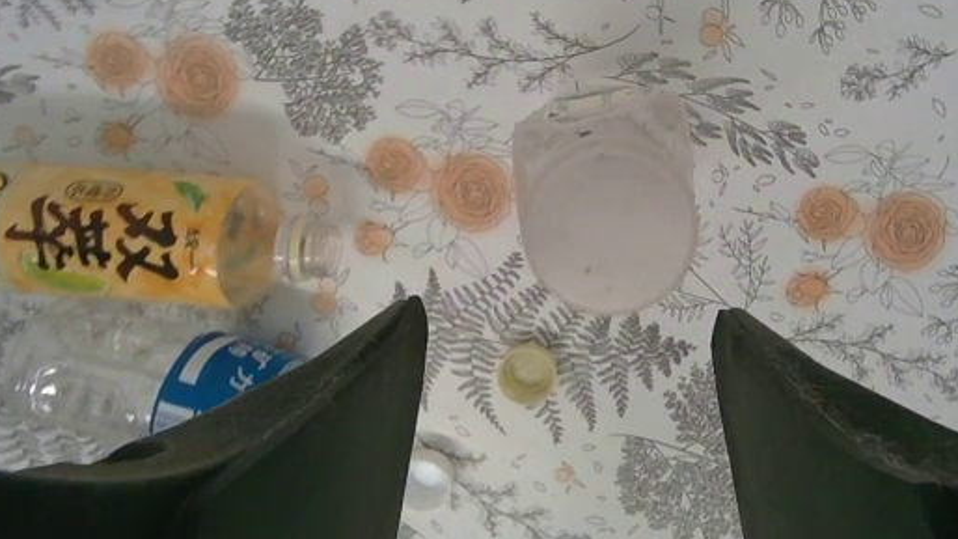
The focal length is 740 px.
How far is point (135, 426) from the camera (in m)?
0.40
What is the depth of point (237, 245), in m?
0.33
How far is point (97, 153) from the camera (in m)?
0.37
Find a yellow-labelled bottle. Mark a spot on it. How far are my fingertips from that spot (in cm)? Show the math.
Where the fingertips would meet: at (569, 319), depth ≈ 14.9 cm
Yellow-labelled bottle: at (207, 241), depth ≈ 31.5 cm
Ahead = object depth - fingertip depth = 31.5 - 14.9 = 16.6 cm
Right of the fingertips ≈ -15.8 cm
Down from the fingertips ≈ -1.2 cm
Straight-line distance = sqrt(ahead^2 + right^2 + down^2) = sqrt(16.6^2 + (-15.8)^2 + (-1.2)^2) = 22.9 cm
